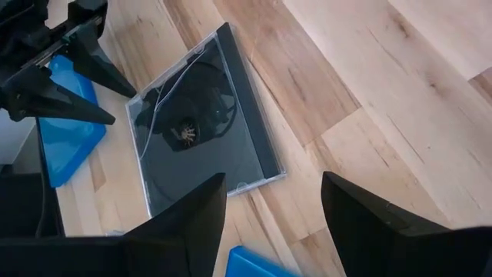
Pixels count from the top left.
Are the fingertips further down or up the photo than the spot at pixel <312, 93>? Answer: Down.
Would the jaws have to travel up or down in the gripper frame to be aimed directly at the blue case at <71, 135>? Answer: Down.
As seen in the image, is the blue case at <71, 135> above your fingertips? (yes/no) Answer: Yes.
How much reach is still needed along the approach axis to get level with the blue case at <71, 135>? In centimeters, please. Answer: About 21 centimeters.
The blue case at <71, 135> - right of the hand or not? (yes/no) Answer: No.
